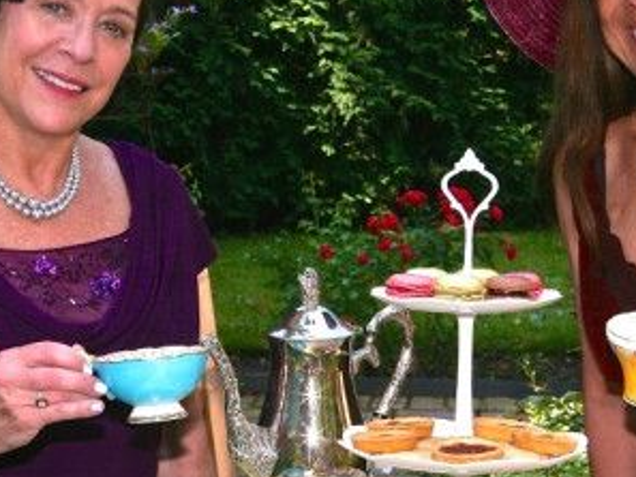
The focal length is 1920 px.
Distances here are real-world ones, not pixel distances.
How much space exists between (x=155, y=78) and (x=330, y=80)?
1621mm

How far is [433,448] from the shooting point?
2492 mm

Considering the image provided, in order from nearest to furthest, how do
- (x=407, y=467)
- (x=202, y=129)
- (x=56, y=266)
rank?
(x=407, y=467), (x=56, y=266), (x=202, y=129)

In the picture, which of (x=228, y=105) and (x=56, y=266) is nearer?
(x=56, y=266)

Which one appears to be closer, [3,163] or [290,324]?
[290,324]

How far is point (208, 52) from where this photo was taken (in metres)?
12.9

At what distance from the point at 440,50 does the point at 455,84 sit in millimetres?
301

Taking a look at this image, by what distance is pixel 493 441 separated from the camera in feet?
8.39

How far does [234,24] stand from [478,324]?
3.76 meters

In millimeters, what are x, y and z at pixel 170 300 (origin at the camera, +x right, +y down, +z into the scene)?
(-273, 115, 3573)

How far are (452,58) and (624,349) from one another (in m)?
10.7

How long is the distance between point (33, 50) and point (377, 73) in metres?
9.65

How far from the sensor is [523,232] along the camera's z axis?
14162 mm

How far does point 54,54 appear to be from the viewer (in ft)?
11.1

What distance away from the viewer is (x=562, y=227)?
375cm

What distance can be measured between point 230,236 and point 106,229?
33.8ft

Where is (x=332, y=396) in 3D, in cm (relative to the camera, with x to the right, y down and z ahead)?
(2, 24, 288)

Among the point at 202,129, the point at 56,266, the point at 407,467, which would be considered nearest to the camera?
the point at 407,467

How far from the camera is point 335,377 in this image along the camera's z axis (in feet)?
9.47

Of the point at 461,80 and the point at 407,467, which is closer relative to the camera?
the point at 407,467

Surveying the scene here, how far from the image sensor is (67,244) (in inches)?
137

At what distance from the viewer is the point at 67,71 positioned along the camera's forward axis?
3.36 m

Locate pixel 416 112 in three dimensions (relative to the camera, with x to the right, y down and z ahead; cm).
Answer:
(69, -88, 1341)
